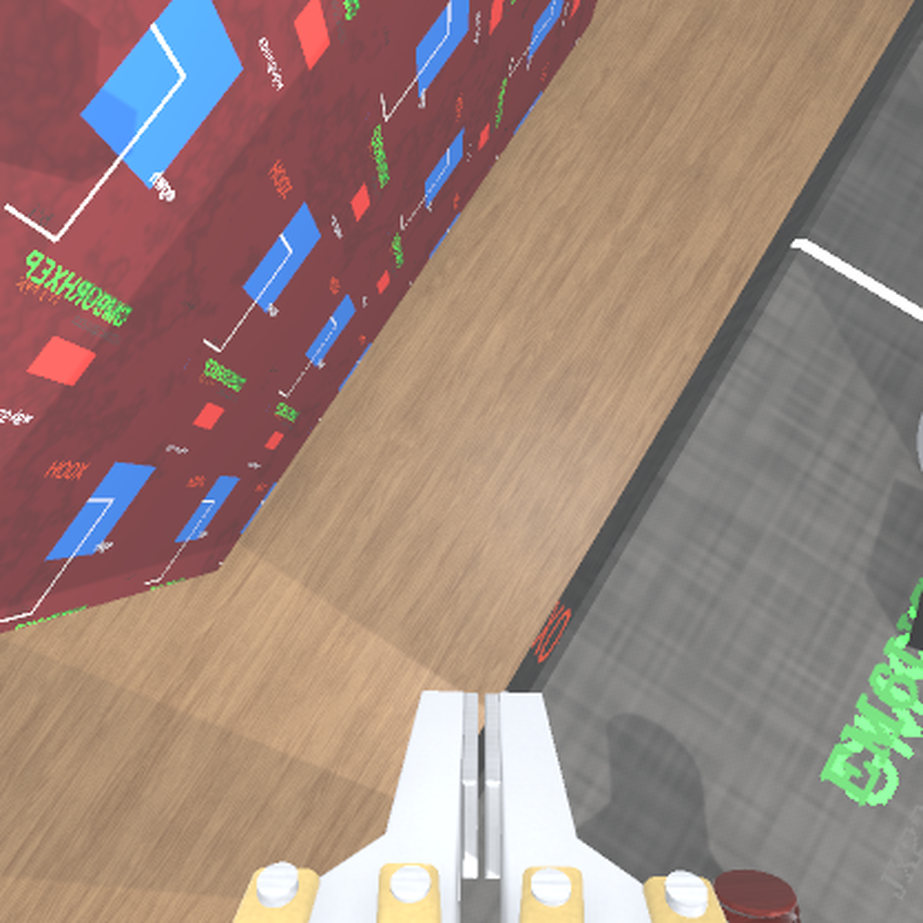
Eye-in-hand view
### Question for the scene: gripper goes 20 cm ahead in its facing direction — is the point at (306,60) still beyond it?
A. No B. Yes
B

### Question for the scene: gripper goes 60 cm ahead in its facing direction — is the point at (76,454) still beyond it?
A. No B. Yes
A

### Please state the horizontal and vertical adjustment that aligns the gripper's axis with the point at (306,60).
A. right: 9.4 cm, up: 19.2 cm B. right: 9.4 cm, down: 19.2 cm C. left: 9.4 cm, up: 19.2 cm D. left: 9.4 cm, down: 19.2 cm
C

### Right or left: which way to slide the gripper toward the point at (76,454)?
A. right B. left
B

